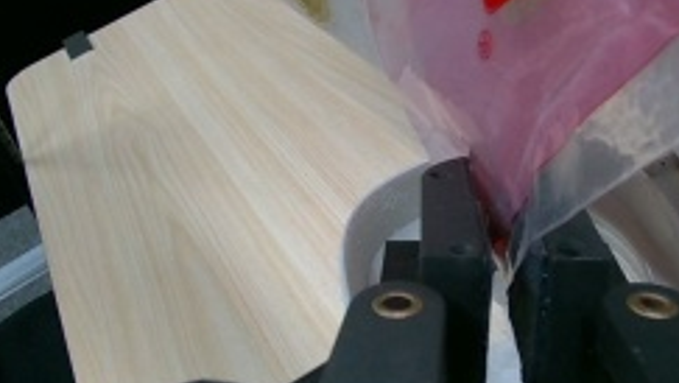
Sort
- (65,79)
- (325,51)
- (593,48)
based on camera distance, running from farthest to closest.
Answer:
1. (65,79)
2. (325,51)
3. (593,48)

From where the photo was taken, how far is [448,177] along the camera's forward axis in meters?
0.111

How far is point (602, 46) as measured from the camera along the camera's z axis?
74 mm

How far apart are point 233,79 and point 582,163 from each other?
1.247 ft

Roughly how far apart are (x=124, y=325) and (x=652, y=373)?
0.948ft

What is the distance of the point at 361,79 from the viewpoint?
385 mm

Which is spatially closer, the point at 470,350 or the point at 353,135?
the point at 470,350

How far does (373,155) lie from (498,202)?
0.231 meters

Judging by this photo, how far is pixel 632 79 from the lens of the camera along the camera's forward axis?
0.071 meters

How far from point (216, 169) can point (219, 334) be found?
0.117 metres

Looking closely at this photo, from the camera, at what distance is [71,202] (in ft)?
1.312

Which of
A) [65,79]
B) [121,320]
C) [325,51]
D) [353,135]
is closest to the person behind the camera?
[121,320]

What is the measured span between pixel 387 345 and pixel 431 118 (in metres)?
0.074

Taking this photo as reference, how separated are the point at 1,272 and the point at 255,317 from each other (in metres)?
1.294

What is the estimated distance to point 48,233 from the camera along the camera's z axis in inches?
15.16

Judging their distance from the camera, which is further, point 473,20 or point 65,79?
point 65,79

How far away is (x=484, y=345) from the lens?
0.260ft

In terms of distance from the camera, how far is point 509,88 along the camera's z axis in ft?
0.299

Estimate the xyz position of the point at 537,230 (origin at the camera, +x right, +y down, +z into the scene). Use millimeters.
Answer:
(29, 6, 85)

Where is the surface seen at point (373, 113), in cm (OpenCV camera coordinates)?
(2.0, -4.6, 35.7)

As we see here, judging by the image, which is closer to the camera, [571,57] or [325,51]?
[571,57]

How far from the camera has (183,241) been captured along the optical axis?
0.336m

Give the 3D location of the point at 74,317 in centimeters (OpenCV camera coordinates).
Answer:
(-12.9, 6.2, 32.7)
